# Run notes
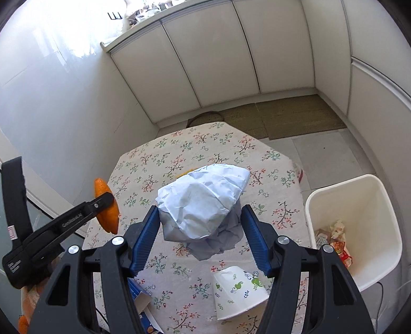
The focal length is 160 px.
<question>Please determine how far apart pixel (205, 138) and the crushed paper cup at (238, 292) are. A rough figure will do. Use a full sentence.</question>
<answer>As the crow flies, pixel (205, 138) to the crushed paper cup at (238, 292) is 16 in.</answer>
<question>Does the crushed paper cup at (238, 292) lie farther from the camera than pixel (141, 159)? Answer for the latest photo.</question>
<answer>No</answer>
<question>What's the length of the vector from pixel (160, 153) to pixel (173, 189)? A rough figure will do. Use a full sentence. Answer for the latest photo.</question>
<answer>Taking depth into account, pixel (160, 153) and pixel (173, 189) are 17 in apart.</answer>
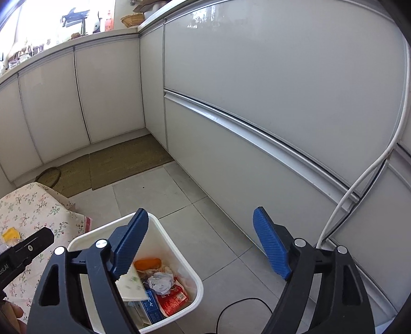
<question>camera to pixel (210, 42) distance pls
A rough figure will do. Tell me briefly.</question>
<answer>The camera depth at pixel (210, 42) is 13 in.</answer>
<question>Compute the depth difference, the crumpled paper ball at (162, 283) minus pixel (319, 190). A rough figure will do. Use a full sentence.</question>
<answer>The range offset of the crumpled paper ball at (162, 283) beyond pixel (319, 190) is 4 in.</answer>
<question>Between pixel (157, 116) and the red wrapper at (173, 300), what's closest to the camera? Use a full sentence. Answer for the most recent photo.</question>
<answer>Comparing pixel (157, 116) and the red wrapper at (173, 300), the smaller distance from the camera belongs to the red wrapper at (173, 300).</answer>
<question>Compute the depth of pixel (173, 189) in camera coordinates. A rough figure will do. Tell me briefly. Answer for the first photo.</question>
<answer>Pixel (173, 189) has a depth from the camera of 5 in.</answer>
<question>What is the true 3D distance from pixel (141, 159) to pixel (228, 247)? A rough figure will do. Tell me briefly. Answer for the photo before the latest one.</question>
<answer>Between pixel (141, 159) and pixel (228, 247), the distance is 19 in.</answer>
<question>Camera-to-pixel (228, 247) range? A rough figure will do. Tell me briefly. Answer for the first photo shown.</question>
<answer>The photo places pixel (228, 247) at a depth of 5 in.</answer>
